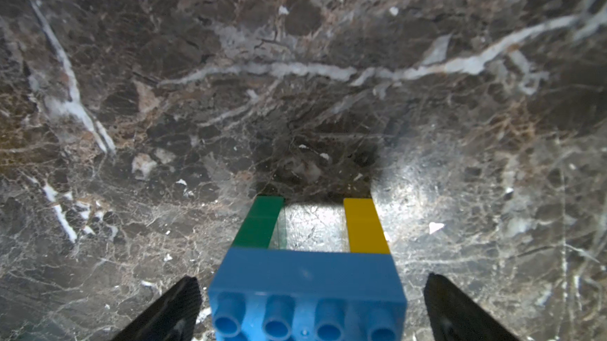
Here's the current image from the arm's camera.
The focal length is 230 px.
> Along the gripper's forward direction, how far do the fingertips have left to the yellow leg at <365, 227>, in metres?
0.015 m more.
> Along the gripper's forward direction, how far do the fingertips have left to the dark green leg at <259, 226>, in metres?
0.018 m more.
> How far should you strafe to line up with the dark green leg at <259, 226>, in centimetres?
From here, 2.2 cm to the left.
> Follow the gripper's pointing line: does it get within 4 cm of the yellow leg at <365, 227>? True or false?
True.
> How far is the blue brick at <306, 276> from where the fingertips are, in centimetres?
2.0 cm from the fingertips.
